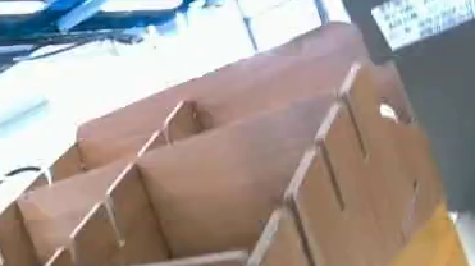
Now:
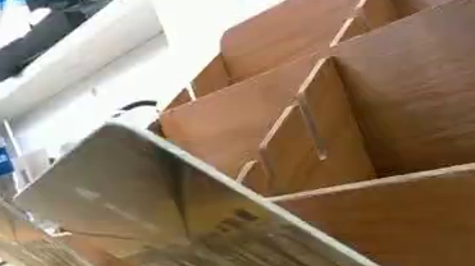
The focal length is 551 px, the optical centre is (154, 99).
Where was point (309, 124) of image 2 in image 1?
[112, 218]
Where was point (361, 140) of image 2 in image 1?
[156, 228]
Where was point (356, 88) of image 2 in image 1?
[152, 190]
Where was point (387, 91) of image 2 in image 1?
[173, 193]
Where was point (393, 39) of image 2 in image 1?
[176, 155]
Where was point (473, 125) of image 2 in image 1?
[225, 222]
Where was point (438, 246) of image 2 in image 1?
out of view
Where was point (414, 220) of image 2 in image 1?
out of view
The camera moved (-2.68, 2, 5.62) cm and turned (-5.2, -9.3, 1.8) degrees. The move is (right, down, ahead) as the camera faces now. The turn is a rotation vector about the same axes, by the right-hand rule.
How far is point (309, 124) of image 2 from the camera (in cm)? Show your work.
Match in image 1: (112, 218)
Lens distortion: small
With the camera's turn undone = (112, 218) rotated by (5.2, 9.3, -1.8) degrees = (205, 166)
Shift in x = 205 − 309 = -104 px
Pixels from centre = 205 − 154 = 51 px
Depth = (focal length × move right − pixels from centre × move ahead) / shift = (551 × (-2.68) − 51 × 5.62) / (-104) = (-1476.68 − 286.62) / (-104) = -1763.3 / (-104) = 17.0 cm
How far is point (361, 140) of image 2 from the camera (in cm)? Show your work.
Match in image 1: (156, 228)
Lens distortion: small
With the camera's turn undone = (156, 228) rotated by (5.2, 9.3, -1.8) degrees = (249, 176)
Shift in x = 249 − 361 = -112 px
Pixels from centre = 249 − 154 = 95 px
Depth = (focal length × move right − pixels from centre × move ahead) / shift = (551 × (-2.68) − 95 × 5.62) / (-112) = (-1476.68 − 533.9) / (-112) = -2010.58 / (-112) = 18.0 cm
